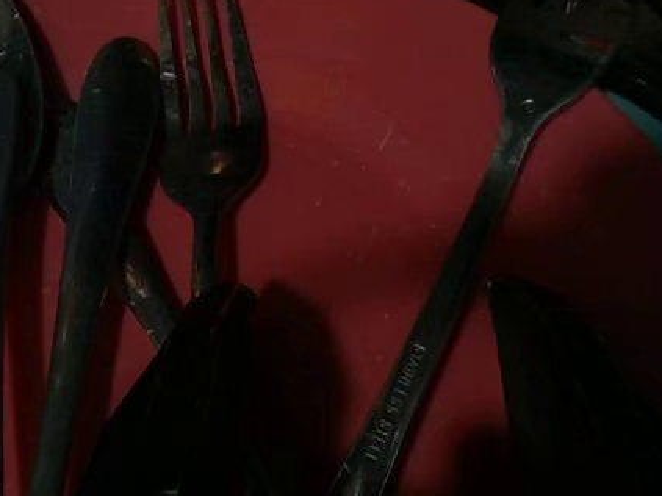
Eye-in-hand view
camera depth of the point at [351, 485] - 96 millimetres
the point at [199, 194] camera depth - 123 millimetres
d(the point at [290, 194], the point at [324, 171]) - 8 millimetres
